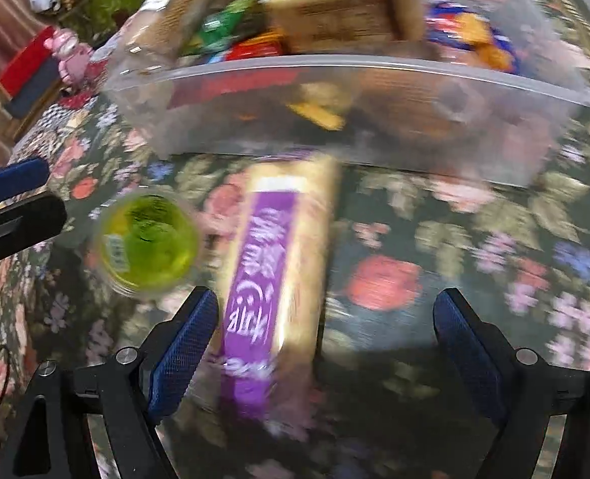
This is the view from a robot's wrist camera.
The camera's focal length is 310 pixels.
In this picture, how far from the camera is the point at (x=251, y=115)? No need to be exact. Approximately 145 millimeters.
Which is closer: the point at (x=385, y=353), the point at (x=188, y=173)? Closer: the point at (x=385, y=353)
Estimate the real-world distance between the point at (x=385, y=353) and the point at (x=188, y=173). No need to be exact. approx 154 millimeters
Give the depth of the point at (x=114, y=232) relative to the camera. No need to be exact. Its depth is about 122 millimeters.
